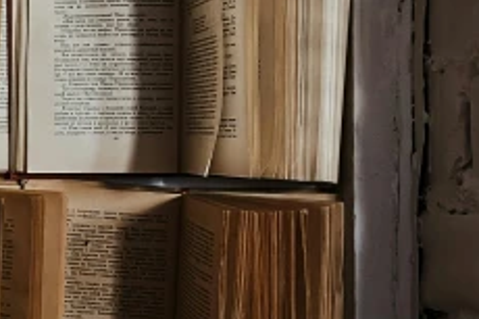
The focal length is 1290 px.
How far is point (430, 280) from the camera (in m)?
0.97
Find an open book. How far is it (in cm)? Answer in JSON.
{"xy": [182, 40], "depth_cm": 96.8}
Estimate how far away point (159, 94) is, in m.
0.97
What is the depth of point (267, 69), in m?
0.88
